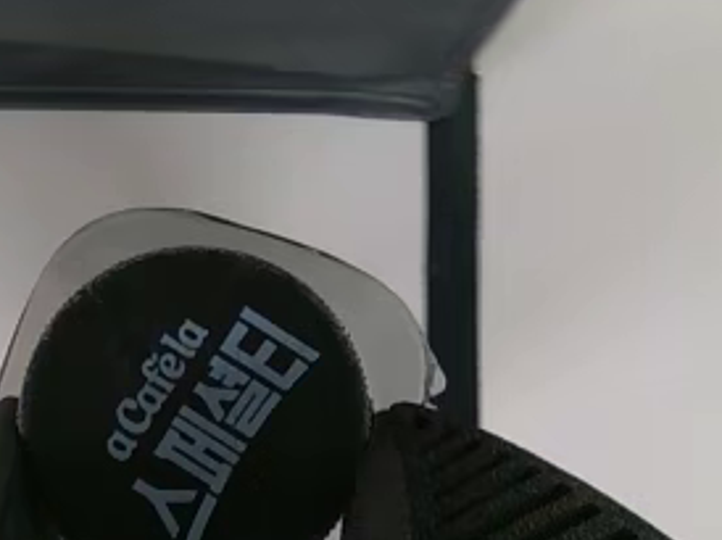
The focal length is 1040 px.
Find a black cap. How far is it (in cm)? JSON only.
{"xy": [193, 399], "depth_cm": 10.8}
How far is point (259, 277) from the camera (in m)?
0.109
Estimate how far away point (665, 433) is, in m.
0.345
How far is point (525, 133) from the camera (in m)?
0.357
